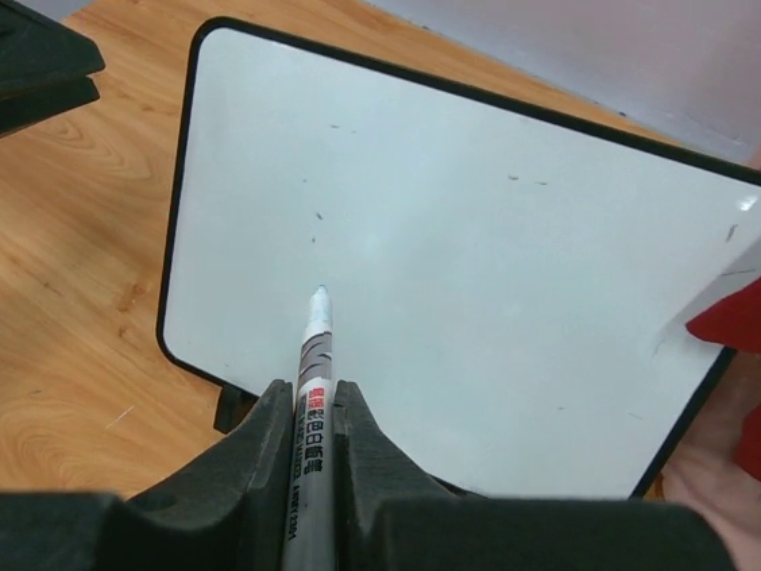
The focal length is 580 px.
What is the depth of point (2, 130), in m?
0.319
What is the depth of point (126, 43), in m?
0.591
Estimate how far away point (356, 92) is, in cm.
27.8
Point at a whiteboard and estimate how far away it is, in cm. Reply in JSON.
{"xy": [522, 239], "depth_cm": 27.4}
